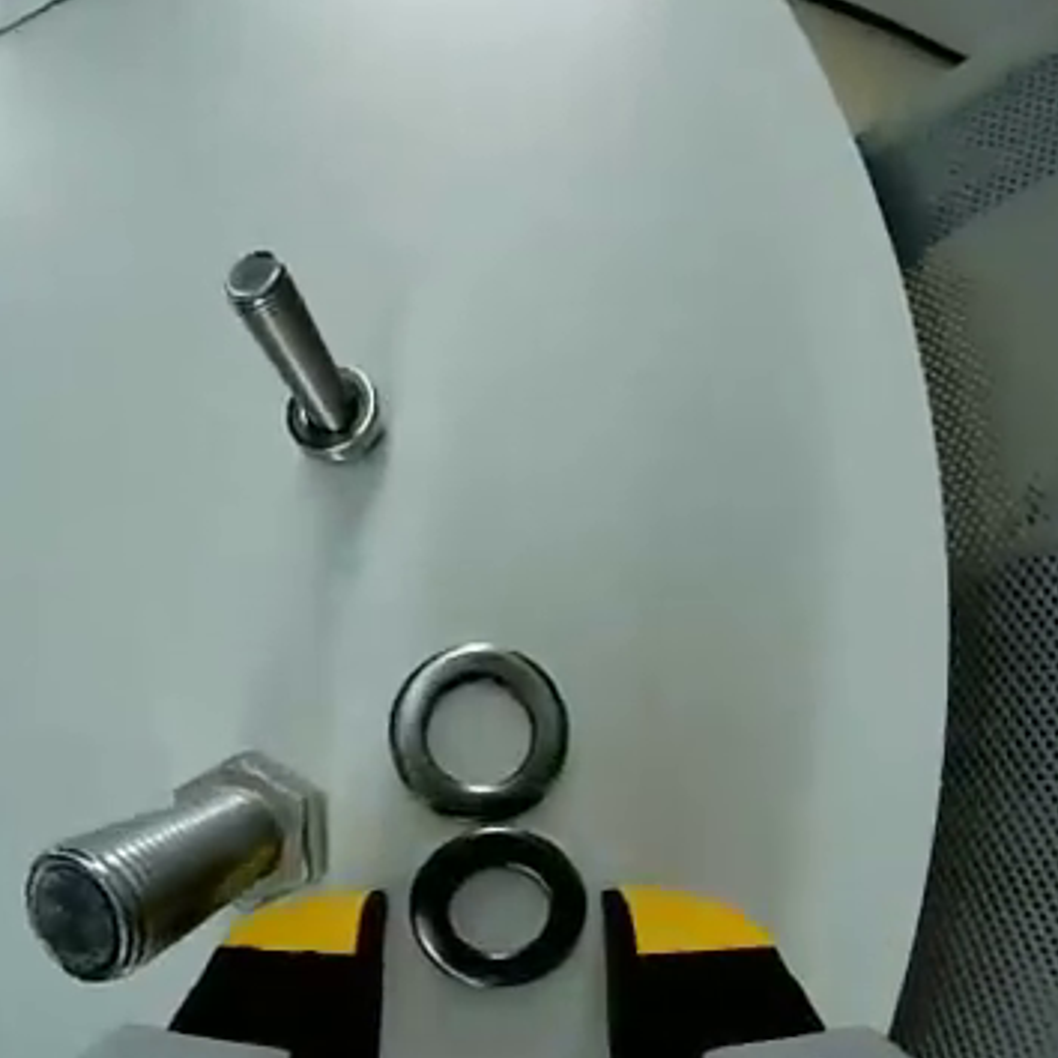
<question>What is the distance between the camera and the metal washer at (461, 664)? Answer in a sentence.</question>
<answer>The metal washer at (461, 664) sits about 0.129m away.</answer>
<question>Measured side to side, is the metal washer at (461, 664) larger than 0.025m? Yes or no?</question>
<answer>yes</answer>
